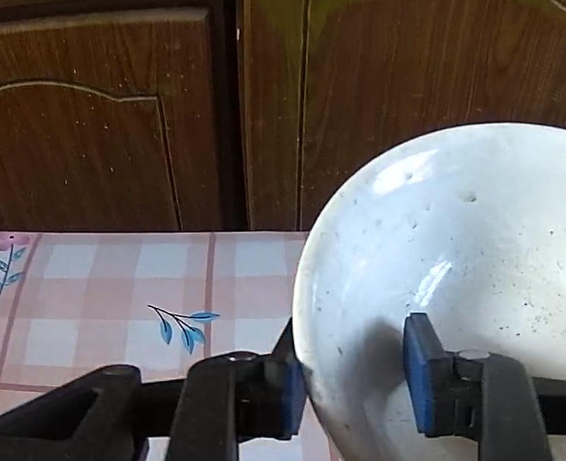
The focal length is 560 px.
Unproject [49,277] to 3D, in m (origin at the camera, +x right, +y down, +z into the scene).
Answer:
(-0.165, 0.034, 0.370)

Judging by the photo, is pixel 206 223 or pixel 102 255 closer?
pixel 102 255

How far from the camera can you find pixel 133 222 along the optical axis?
619 mm

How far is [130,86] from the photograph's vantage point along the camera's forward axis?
504mm

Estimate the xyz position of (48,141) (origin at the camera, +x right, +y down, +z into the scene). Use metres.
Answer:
(-0.244, -0.088, 0.541)

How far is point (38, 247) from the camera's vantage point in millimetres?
390

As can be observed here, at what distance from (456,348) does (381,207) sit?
0.168ft

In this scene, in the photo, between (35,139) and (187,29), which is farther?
(35,139)

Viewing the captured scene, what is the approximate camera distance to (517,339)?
171mm

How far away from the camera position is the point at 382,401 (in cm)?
15.1

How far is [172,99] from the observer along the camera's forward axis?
0.52m

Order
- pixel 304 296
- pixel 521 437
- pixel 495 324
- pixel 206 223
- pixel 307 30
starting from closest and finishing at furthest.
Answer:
pixel 521 437, pixel 304 296, pixel 495 324, pixel 307 30, pixel 206 223

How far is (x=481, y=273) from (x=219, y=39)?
374mm

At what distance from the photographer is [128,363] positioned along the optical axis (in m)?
0.33

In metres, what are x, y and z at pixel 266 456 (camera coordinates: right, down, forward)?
(-0.012, 0.122, 0.288)

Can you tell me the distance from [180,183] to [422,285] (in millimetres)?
440

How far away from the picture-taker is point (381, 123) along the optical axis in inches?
20.42

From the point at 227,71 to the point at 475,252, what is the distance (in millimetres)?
378

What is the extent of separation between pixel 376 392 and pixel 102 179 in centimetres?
48.9

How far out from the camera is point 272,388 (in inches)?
4.30

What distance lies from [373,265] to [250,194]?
42.4 centimetres

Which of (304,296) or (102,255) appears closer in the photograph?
(304,296)

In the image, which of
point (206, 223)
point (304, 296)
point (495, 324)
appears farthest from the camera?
point (206, 223)
